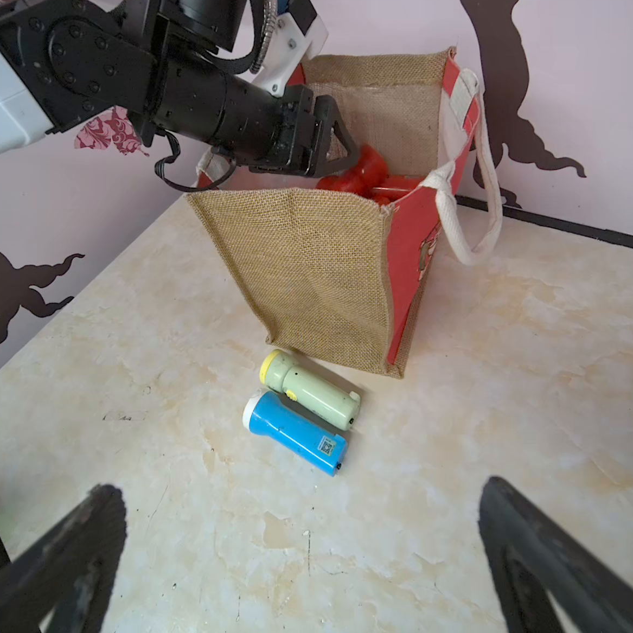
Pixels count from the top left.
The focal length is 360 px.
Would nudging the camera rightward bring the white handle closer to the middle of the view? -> yes
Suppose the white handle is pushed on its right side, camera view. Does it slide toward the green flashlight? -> yes
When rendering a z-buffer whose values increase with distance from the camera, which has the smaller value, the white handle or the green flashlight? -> the white handle
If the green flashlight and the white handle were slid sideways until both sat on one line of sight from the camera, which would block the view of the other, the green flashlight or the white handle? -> the white handle
